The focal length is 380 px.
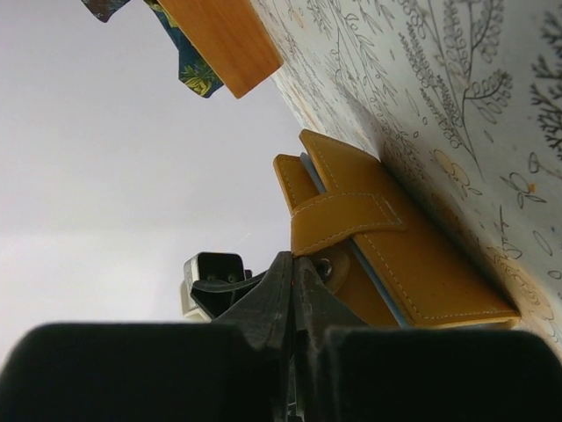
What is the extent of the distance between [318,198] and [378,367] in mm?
130

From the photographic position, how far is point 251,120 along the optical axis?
643mm

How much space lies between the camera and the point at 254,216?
84.4cm

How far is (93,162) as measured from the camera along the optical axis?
1.873 feet

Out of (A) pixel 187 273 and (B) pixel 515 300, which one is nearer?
(B) pixel 515 300

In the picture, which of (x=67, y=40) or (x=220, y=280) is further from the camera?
(x=67, y=40)

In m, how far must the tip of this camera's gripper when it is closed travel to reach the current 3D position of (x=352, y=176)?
0.05

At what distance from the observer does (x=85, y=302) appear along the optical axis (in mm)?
805

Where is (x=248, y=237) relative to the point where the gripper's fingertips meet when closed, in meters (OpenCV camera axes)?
(-0.078, 0.043, 0.743)

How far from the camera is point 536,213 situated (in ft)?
0.27

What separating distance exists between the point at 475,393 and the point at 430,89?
79mm

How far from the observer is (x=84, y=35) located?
0.45m

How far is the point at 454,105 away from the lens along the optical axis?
85 mm

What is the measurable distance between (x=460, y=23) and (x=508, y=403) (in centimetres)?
6.0

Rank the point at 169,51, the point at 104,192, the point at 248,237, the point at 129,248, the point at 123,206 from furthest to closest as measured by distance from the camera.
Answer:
the point at 248,237
the point at 129,248
the point at 123,206
the point at 104,192
the point at 169,51

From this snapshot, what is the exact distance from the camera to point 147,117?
0.56 m

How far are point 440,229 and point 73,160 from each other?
1.769 ft

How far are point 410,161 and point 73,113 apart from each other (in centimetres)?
49.3

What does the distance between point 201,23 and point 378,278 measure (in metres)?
0.21

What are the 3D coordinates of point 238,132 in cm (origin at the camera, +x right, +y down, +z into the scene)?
(-7.2, -13.3, 65.0)

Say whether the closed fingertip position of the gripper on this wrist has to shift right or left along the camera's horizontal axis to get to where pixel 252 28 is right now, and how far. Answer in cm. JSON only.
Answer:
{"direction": "left", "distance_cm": 2.5}

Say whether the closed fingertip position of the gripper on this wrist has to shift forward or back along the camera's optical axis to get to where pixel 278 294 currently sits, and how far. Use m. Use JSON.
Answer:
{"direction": "back", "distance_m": 0.050}

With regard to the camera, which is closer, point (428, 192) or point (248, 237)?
point (428, 192)

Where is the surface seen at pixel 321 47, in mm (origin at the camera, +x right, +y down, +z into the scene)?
(17, -69, 161)

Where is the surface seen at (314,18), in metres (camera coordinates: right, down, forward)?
(0.013, -0.072, 0.143)

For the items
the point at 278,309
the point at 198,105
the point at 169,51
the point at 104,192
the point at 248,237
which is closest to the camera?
the point at 278,309

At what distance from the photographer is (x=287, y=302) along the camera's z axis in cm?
9.4
